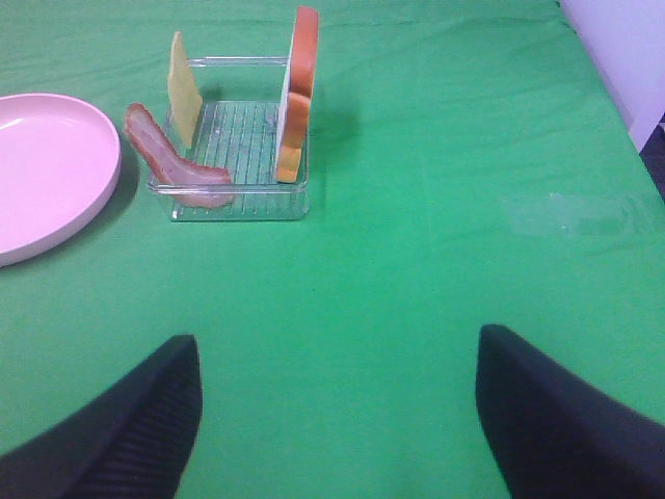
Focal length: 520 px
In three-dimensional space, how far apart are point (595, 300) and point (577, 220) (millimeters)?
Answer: 84 millimeters
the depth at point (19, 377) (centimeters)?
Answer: 37.1 centimeters
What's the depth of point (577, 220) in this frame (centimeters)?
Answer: 46.6 centimeters
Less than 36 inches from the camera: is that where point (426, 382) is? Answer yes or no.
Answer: yes
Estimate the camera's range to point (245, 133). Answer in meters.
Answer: 0.539 meters
